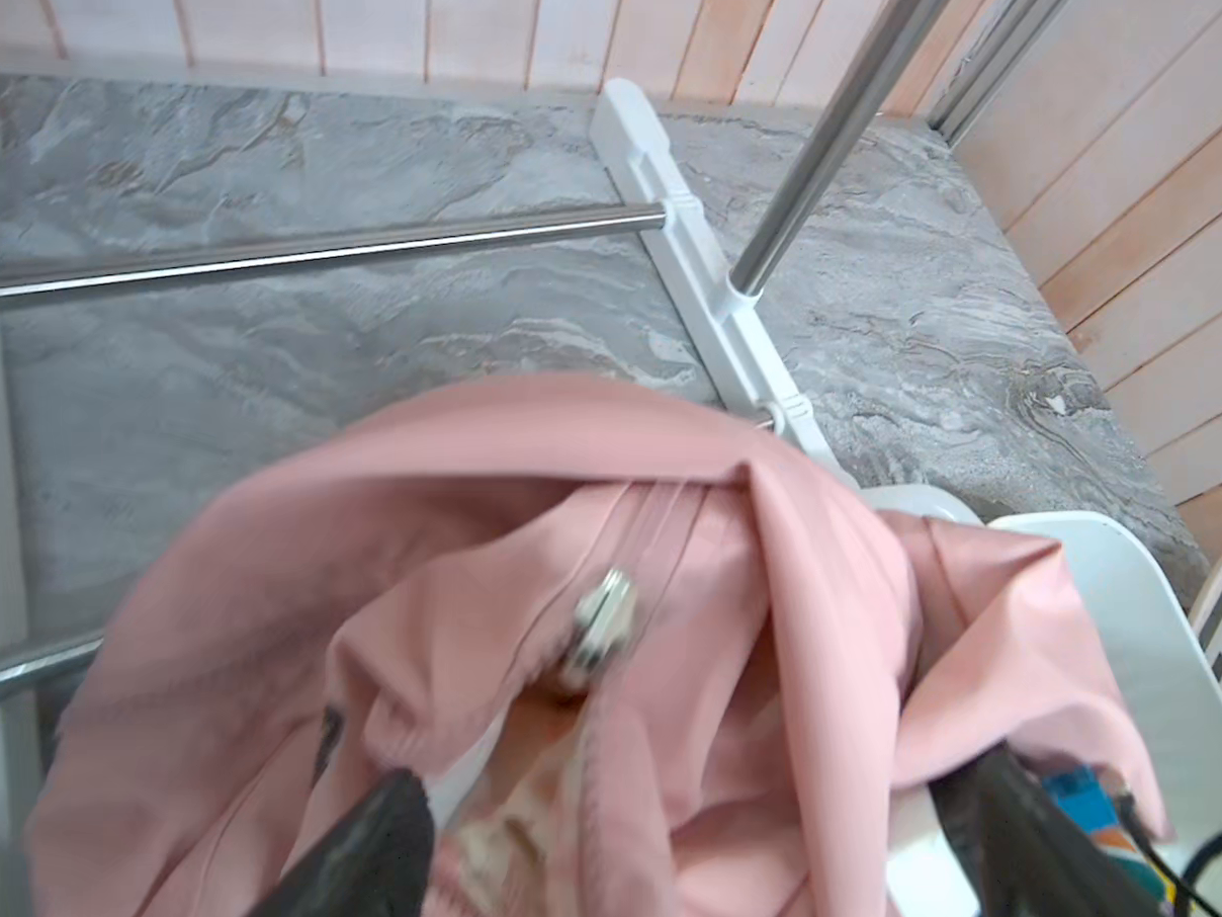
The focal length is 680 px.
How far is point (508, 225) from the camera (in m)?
0.43
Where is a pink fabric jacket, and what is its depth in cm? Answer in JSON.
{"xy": [830, 692], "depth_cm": 14.2}
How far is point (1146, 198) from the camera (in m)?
0.63
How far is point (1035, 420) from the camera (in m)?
0.56
